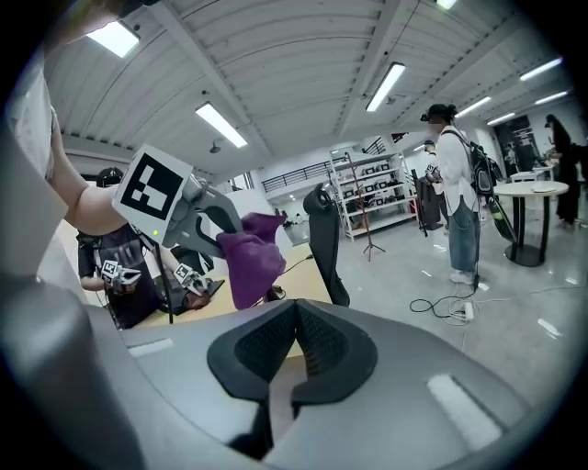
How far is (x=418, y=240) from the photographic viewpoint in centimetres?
198.9

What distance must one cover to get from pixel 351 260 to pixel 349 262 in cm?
6.1

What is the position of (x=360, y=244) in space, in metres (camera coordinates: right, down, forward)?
(1.363, 0.272, 2.757)

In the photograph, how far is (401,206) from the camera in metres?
3.48

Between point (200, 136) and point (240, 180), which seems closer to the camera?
point (200, 136)

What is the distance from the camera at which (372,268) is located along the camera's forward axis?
5.883ft

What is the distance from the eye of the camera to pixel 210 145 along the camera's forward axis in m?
2.23

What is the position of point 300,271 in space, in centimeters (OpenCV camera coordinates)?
(2.5, 20.3, 69.3)

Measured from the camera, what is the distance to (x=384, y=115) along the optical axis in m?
2.44

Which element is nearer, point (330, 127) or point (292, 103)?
point (292, 103)

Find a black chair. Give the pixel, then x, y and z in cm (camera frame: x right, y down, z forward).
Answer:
(325, 242), at (13.8, 5.1, 63.2)

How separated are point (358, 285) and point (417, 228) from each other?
223.6 centimetres

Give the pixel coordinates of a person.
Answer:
(458, 204)

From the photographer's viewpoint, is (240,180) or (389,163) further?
(240,180)

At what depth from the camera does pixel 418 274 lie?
1268mm

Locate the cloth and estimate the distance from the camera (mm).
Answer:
(250, 255), 193 mm

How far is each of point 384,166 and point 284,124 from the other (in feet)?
8.32

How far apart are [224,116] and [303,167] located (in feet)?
10.64

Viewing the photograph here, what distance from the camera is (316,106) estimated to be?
2.07 meters

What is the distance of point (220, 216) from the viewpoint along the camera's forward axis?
206 millimetres
